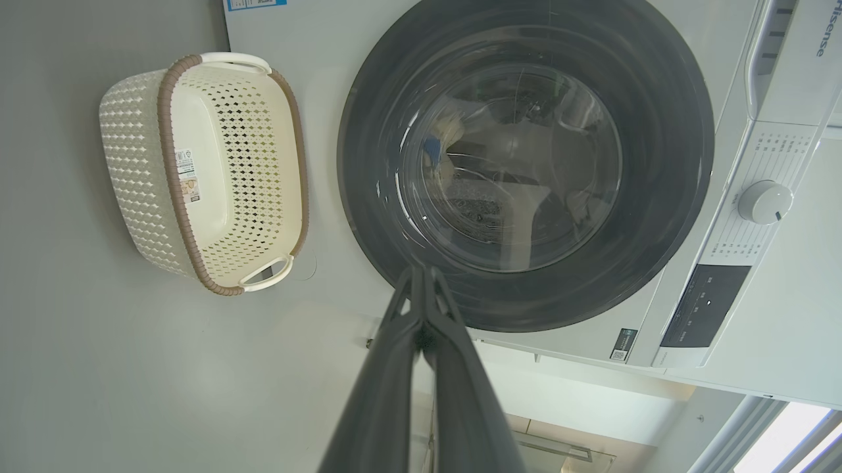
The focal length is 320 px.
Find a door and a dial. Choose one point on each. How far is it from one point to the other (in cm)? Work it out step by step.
Door: pixel (664, 198), depth ≈ 39.2 cm
Dial: pixel (764, 202), depth ≈ 37.9 cm
Offset across the image ≈ 12.0 cm
Depth offset = 39.2 - 37.9 = 1.3 cm
Total distance = sqrt(offset across the image^2 + depth offset^2) = sqrt(12.0^2 + 1.3^2) = 12.1 cm
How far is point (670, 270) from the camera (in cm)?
44.3
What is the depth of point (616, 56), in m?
0.355
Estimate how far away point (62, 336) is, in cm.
35.0
